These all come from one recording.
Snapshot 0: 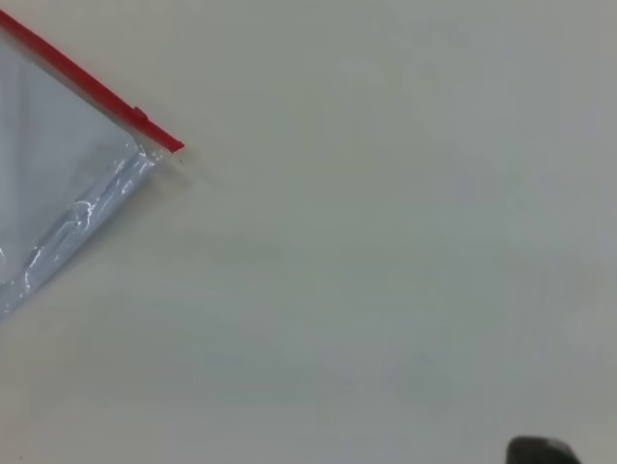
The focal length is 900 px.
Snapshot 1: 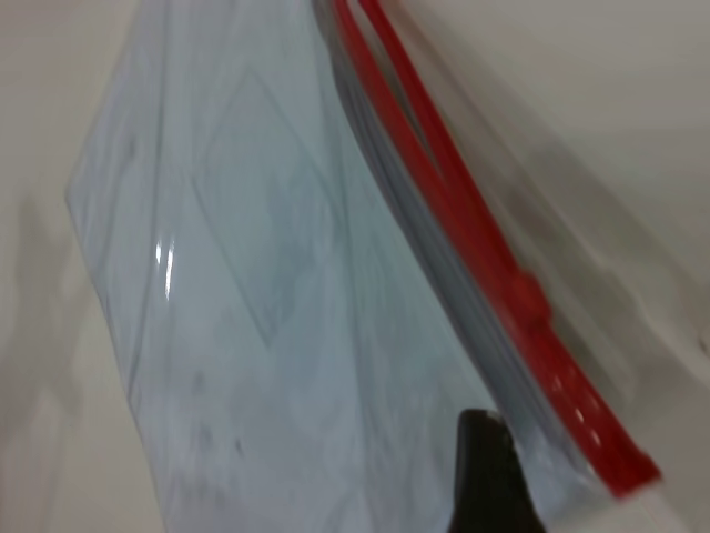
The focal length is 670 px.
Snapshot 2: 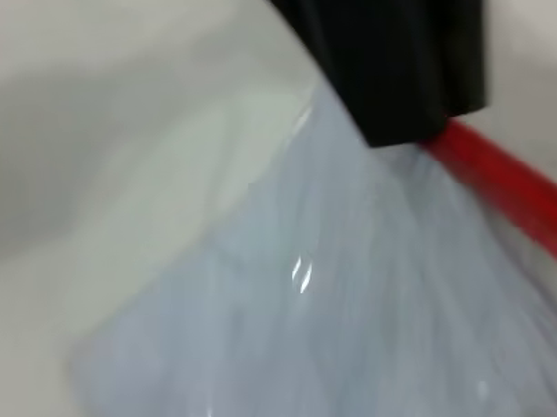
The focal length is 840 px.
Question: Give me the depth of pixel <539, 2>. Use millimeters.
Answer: approx. 404 millimetres

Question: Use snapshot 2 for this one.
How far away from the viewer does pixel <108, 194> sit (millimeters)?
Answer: approx. 441 millimetres

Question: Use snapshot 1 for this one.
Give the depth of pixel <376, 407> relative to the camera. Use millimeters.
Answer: approx. 223 millimetres

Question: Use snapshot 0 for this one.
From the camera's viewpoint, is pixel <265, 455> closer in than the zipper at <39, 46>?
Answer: yes

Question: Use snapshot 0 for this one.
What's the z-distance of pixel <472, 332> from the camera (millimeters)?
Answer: approx. 524 millimetres

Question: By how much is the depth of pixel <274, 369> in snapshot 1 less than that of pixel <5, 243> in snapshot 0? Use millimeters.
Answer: 295 millimetres

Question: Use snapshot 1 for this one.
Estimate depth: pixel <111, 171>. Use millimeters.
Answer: approx. 375 millimetres

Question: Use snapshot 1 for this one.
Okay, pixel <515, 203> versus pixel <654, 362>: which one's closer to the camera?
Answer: pixel <654, 362>

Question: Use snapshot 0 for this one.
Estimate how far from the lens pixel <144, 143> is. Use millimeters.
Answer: approx. 604 millimetres

